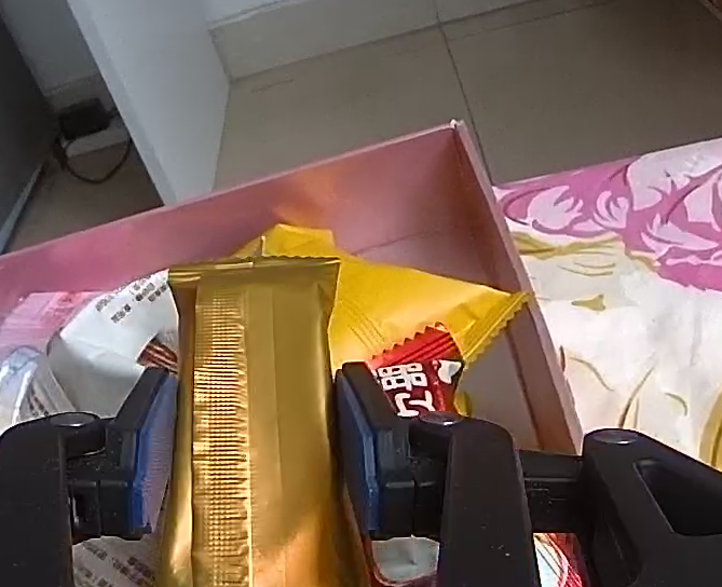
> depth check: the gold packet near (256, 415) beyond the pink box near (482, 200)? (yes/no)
No.
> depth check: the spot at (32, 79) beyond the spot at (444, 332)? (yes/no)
Yes.
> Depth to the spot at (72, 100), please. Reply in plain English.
Estimated at 110.7 cm.
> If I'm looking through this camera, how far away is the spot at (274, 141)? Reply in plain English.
The spot at (274, 141) sits about 101.3 cm away.
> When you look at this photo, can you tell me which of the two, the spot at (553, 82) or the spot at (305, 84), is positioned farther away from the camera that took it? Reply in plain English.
the spot at (305, 84)
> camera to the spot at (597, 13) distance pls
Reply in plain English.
It's about 104.2 cm away.
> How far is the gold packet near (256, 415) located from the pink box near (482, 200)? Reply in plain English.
roughly 14.6 cm
